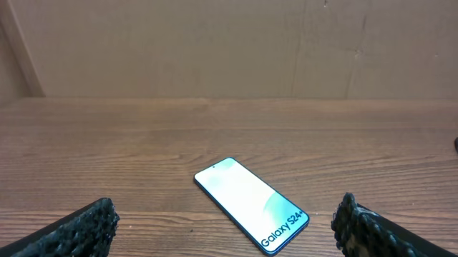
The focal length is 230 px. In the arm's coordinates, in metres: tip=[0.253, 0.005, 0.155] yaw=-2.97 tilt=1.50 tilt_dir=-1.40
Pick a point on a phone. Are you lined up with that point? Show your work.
Phone: pixel (251, 203)
Where the gripper would land if lowered straight down: below the picture
Gap right in the picture ≈ 0.030 m
Gap up in the picture ≈ 0.144 m
Picture right, in the arm's axes = (cos(yaw), sin(yaw)) = (cos(-2.97), sin(-2.97)) = (-0.985, -0.171)
Picture up, in the arm's axes = (-sin(yaw), cos(yaw)) = (0.171, -0.985)
Move = gap right × picture right + gap up × picture up = 0.030 × (-0.985, -0.171) + 0.144 × (0.171, -0.985) = (-0.005, -0.147) m
New position = tip + move = (0.253, 0.005) + (-0.005, -0.147) = (0.248, -0.142) m
Distance to move = √((-0.005)² + (-0.147)²) = 0.147 m
Lined up (within 0.02 m)? 0.147 ≥ 0.02, so no
